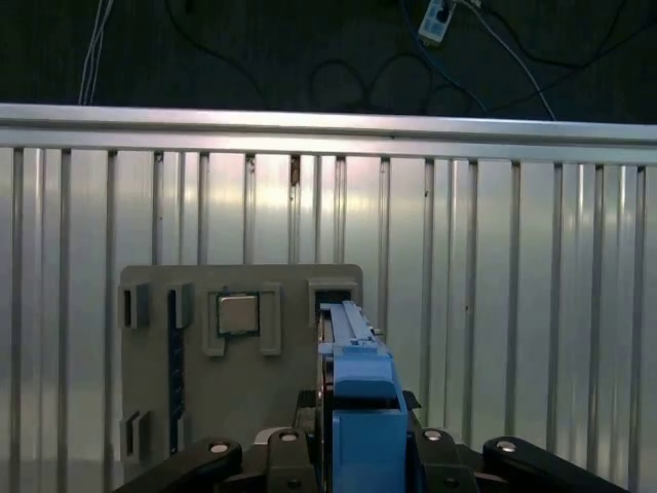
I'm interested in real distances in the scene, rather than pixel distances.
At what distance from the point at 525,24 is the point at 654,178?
43.54 inches

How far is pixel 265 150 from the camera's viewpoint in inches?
14.13

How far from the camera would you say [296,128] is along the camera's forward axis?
36.0 centimetres

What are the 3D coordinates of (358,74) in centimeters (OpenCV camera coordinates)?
(9.4, -52.7, 119.9)

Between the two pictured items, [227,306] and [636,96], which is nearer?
[227,306]

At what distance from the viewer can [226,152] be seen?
0.359m

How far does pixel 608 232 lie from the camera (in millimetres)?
372

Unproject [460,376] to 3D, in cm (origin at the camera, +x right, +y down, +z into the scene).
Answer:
(12.1, 11.2, 36.7)

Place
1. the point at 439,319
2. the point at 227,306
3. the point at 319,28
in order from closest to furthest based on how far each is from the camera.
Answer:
the point at 227,306 < the point at 439,319 < the point at 319,28

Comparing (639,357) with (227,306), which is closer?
(227,306)

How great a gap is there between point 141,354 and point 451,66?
1209 millimetres

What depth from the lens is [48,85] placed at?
1.169 m

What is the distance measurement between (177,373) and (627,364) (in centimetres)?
40.5

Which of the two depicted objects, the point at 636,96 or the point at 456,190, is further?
the point at 636,96

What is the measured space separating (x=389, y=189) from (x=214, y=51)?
41.18 inches

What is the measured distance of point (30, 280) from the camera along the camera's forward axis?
13.78 inches

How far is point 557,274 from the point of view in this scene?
0.371 metres

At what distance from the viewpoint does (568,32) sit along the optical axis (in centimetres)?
123.9

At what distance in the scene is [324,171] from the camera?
36.1 centimetres

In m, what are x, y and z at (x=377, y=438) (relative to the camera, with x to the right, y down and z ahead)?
(0.014, 0.053, 0.115)

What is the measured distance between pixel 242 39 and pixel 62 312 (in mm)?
1071

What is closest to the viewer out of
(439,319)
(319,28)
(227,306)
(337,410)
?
(337,410)

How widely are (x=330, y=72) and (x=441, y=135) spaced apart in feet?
3.070
